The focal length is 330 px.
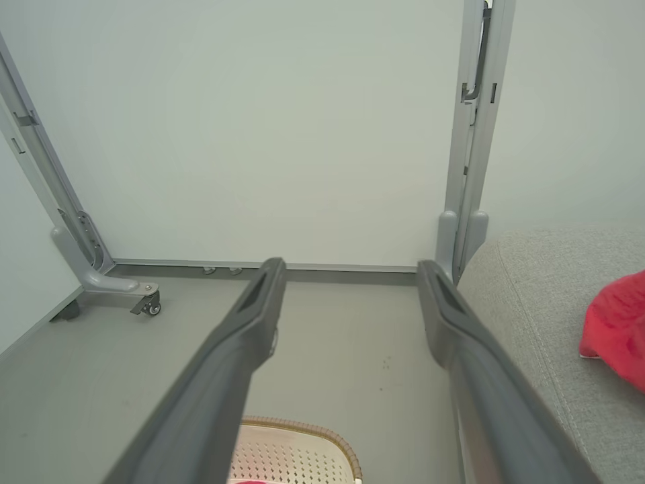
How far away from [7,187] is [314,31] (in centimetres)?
71.9

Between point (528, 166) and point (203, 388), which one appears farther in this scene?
point (528, 166)

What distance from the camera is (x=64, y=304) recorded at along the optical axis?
847 millimetres

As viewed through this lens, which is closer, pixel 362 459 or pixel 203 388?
pixel 203 388

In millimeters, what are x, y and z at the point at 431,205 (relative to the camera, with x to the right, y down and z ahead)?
(246, -83, 736)

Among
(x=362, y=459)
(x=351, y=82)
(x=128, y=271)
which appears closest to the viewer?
(x=362, y=459)

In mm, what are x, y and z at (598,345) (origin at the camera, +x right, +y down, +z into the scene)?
(220, 83, 247)

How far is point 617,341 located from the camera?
24.6cm

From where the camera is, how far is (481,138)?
2.110 ft

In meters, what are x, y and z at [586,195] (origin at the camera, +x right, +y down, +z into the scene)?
(0.555, -0.097, 0.657)

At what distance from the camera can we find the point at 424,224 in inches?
30.10

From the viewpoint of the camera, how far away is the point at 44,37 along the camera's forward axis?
2.257ft

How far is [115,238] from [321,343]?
67.0cm

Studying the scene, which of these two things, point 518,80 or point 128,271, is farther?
point 128,271

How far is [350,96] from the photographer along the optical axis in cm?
64.8

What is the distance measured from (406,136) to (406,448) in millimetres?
578

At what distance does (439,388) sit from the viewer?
625 millimetres

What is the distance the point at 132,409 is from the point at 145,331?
220mm

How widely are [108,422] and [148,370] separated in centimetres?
12.0

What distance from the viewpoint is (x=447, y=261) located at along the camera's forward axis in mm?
785

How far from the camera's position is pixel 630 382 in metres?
0.22

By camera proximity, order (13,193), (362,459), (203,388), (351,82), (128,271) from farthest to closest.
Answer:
(128,271) → (13,193) → (351,82) → (362,459) → (203,388)

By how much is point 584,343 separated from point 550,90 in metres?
0.52
